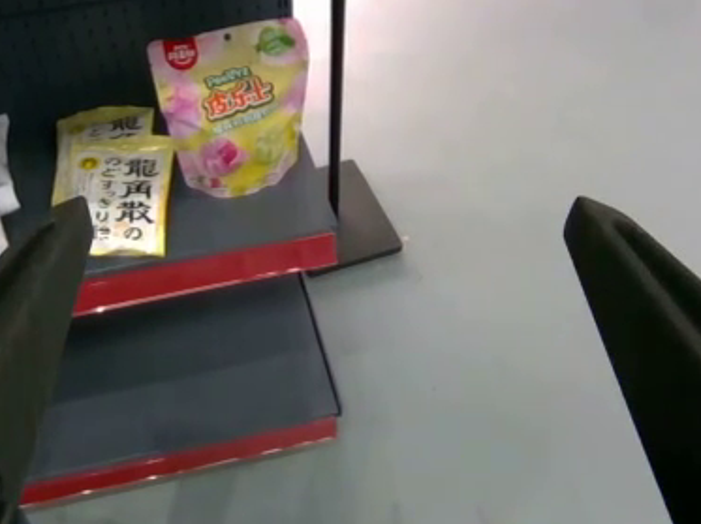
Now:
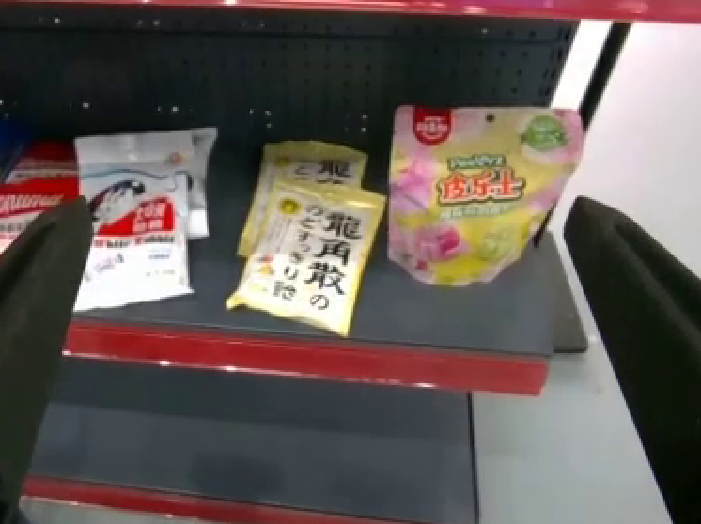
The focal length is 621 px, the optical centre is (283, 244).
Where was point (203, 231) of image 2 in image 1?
[14, 204]
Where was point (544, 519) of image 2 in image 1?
[396, 392]
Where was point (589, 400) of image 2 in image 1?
[412, 291]
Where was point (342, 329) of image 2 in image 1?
[159, 251]
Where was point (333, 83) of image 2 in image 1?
[103, 48]
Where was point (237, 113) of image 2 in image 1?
[22, 95]
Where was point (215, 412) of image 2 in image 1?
[84, 391]
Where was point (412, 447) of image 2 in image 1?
[271, 365]
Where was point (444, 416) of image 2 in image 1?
[292, 327]
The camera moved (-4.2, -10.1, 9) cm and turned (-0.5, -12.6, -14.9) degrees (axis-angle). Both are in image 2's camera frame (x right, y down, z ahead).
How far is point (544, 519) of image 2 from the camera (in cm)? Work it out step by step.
In image 1: (396, 392)
Lens distortion: small
Without the rotation = (396, 392) rotated by (0.5, 12.6, 14.9) degrees = (498, 439)
Shift in y = 439 − 519 = -80 px
Pixels from centre = 439 − 244 = 195 px
Depth = (focal length × move down − pixels from centre × move ahead) ÷ shift = (621 × (-10.1) − 195 × 9) ÷ (-80) = (-6272.1 − 1755) ÷ (-80) = -8027.1 ÷ (-80) = 100.3 cm
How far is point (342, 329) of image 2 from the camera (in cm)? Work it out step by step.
In image 1: (159, 251)
Lens distortion: small
Without the rotation = (159, 251) rotated by (0.5, 12.6, 14.9) degrees = (299, 232)
Shift in y = 232 − 329 = -97 px
Pixels from centre = 232 − 244 = -12 px
Depth = (focal length × move down − pixels from centre × move ahead) ÷ shift = (621 × (-10.1) − (-12) × 9) ÷ (-97) = (-6272.1 − (-108)) ÷ (-97) = -6164.1 ÷ (-97) = 63.5 cm
